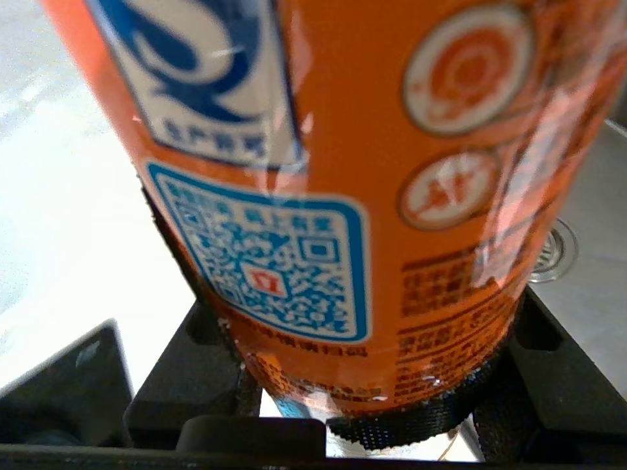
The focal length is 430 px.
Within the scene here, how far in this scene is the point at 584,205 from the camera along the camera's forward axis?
0.67 meters

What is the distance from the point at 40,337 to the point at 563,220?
0.79m

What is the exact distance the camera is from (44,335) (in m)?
0.58

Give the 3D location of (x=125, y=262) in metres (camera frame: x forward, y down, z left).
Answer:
(0.585, 0.038, 0.257)

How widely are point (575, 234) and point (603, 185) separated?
10.0cm

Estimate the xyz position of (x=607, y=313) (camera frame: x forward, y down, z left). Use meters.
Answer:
(0.590, 0.112, -0.419)

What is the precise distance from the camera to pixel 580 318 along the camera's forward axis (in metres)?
0.60

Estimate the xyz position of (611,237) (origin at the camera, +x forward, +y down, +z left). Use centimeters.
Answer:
(63.2, 0.5, -45.4)

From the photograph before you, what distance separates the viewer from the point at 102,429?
48.3 cm

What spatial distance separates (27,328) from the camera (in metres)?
0.58

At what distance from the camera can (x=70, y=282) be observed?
0.57 m

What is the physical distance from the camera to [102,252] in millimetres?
561

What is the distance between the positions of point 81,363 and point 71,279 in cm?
11.3

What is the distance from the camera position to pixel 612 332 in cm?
57.8

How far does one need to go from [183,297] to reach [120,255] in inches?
4.44

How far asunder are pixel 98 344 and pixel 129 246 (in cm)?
13.1

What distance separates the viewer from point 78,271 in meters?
0.57
